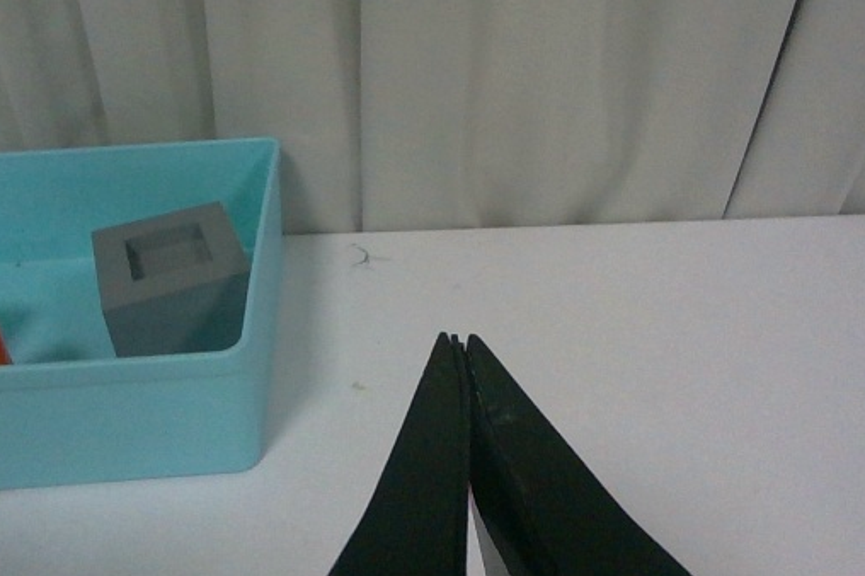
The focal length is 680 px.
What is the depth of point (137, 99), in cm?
52.0
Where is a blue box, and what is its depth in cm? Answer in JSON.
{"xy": [135, 416], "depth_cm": 35.5}
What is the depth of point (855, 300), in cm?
51.6
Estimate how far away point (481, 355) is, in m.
0.090
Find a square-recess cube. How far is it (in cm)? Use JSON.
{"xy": [174, 271], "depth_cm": 42.3}
